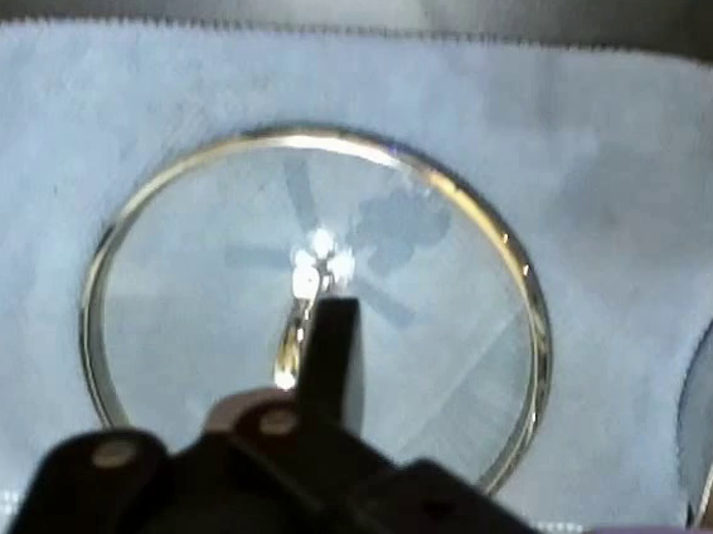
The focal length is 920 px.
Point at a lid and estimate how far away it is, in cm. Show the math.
Pixel: (295, 215)
Endpoints: (91, 269), (547, 326)
Size in the image = sqrt((547 - 91)^2 + (326 - 269)^2) = 460 px
Physical size ≈ 24.4 cm
Distance from the camera = focal length * physical size / size in the image = 920 * 24.4 / 460 = 48.8 cm
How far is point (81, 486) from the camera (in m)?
0.101
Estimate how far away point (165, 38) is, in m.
0.459
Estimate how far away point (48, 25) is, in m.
0.461
